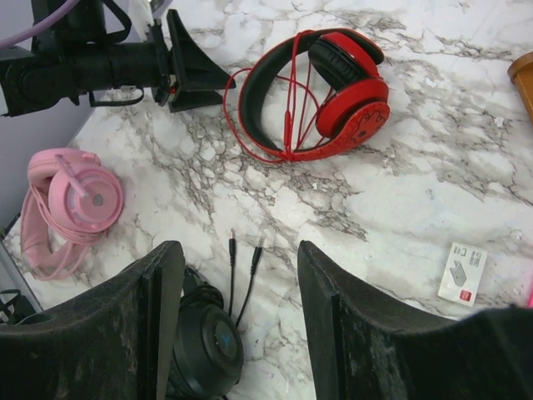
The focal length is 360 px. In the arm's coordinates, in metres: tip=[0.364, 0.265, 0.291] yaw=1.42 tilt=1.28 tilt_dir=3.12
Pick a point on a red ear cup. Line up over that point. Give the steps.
Red ear cup: at (368, 91)
Where the gripper would land: (353, 307)
Gap right in the picture ≈ 0.052 m
Gap up in the picture ≈ 0.204 m
Picture right, in the arm's axes = (cos(yaw), sin(yaw)) = (cos(1.42), sin(1.42)) = (0.150, 0.989)
Picture up, in the arm's axes = (-sin(yaw), cos(yaw)) = (-0.989, 0.150)
Move = gap right * picture right + gap up * picture up = 0.052 * (0.150, 0.989) + 0.204 * (-0.989, 0.150) = (-0.194, 0.082) m
New position = tip + move = (0.364, 0.265) + (-0.194, 0.082) = (0.170, 0.347) m
Distance to move = sqrt((-0.194)^2 + 0.082^2) = 0.211 m
Lined up to begin with (within 0.02 m)? 0.211 >= 0.02, so no
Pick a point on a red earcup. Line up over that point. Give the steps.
Red earcup: at (336, 37)
Where the gripper would land: (353, 307)
Gap right in the picture ≈ 0.030 m, after correcting for the viewing angle (in raw pixels, the point is left of the landing spot)
Gap up in the picture ≈ 0.276 m
Picture right, in the arm's axes = (cos(yaw), sin(yaw)) = (cos(1.42), sin(1.42)) = (0.150, 0.989)
Picture up, in the arm's axes = (-sin(yaw), cos(yaw)) = (-0.989, 0.150)
Move = gap right * picture right + gap up * picture up = 0.030 * (0.150, 0.989) + 0.276 * (-0.989, 0.150) = (-0.268, 0.071) m
New position = tip + move = (0.364, 0.265) + (-0.268, 0.071) = (0.096, 0.336) m
Distance to move = sqrt((-0.268)^2 + 0.071^2) = 0.277 m
Lined up to begin with (within 0.02 m)? 0.277 >= 0.02, so no
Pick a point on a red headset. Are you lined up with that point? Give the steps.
Red headset: at (351, 116)
Where the gripper would land: (353, 307)
Gap right in the picture ≈ 0.032 m
Gap up in the picture ≈ 0.182 m
Picture right, in the arm's axes = (cos(yaw), sin(yaw)) = (cos(1.42), sin(1.42)) = (0.150, 0.989)
Picture up, in the arm's axes = (-sin(yaw), cos(yaw)) = (-0.989, 0.150)
Move = gap right * picture right + gap up * picture up = 0.032 * (0.150, 0.989) + 0.182 * (-0.989, 0.150) = (-0.175, 0.059) m
New position = tip + move = (0.364, 0.265) + (-0.175, 0.059) = (0.189, 0.324) m
Distance to move = sqrt((-0.175)^2 + 0.059^2) = 0.185 m
Lined up (within 0.02 m)? 0.185 >= 0.02, so no
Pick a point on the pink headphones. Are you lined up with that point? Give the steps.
Pink headphones: at (74, 193)
Where the gripper would land: (353, 307)
Gap right in the picture ≈ -0.343 m
Gap up in the picture ≈ 0.160 m
Picture right, in the arm's axes = (cos(yaw), sin(yaw)) = (cos(1.42), sin(1.42)) = (0.150, 0.989)
Picture up, in the arm's axes = (-sin(yaw), cos(yaw)) = (-0.989, 0.150)
Move = gap right * picture right + gap up * picture up = -0.343 * (0.150, 0.989) + 0.160 * (-0.989, 0.150) = (-0.210, -0.315) m
New position = tip + move = (0.364, 0.265) + (-0.210, -0.315) = (0.154, -0.050) m
Distance to move = sqrt((-0.210)^2 + (-0.315)^2) = 0.379 m
Lined up (within 0.02 m)? 0.379 >= 0.02, so no
